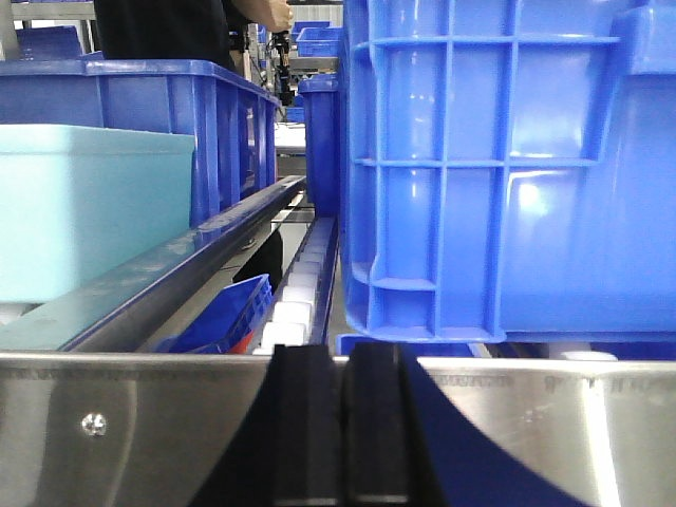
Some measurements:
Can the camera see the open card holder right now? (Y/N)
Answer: N
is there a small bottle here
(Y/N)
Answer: N
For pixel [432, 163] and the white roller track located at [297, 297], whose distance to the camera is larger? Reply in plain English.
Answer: Given pixel [432, 163] and the white roller track located at [297, 297], the farther one from the lens is the white roller track located at [297, 297].
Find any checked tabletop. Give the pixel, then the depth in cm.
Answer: This photo doesn't show any checked tabletop.
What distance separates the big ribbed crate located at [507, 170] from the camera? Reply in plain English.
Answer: The distance between the lens and the big ribbed crate located at [507, 170] is 24.7 cm.
